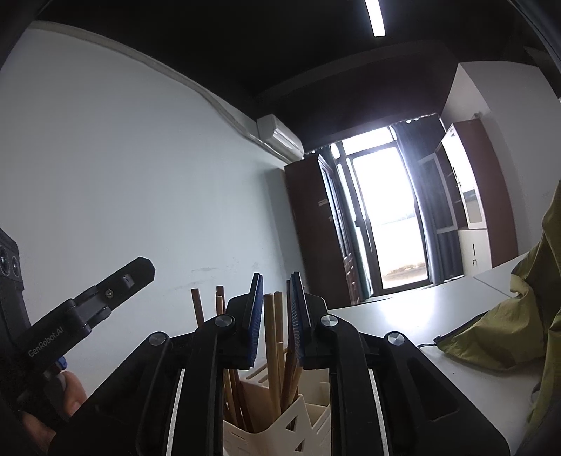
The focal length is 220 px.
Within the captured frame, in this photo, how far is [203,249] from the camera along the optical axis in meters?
1.142

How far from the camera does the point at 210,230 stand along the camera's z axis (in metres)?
1.223

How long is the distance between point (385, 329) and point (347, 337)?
56.3cm

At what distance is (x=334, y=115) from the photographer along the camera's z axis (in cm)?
263.8

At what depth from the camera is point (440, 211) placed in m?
2.377

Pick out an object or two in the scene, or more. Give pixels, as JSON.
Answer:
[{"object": "olive green cloth", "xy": [508, 323]}, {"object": "wooden chopsticks", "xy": [270, 337]}]

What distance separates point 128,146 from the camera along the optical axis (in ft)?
2.634

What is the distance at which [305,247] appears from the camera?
2355 millimetres

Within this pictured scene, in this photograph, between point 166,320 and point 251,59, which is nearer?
point 166,320

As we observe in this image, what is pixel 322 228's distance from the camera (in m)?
2.262

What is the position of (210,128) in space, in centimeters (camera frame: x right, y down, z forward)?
(-52.3, -75.3, 142.4)

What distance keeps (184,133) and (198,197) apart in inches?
17.15

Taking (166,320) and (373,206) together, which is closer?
(166,320)

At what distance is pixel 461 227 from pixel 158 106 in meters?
3.207

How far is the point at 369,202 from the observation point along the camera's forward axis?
313.1 centimetres

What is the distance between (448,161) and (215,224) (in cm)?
262.8

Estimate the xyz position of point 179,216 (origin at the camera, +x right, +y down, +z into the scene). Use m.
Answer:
(-0.526, -0.066, 1.040)

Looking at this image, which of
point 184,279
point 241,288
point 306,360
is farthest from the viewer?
point 241,288
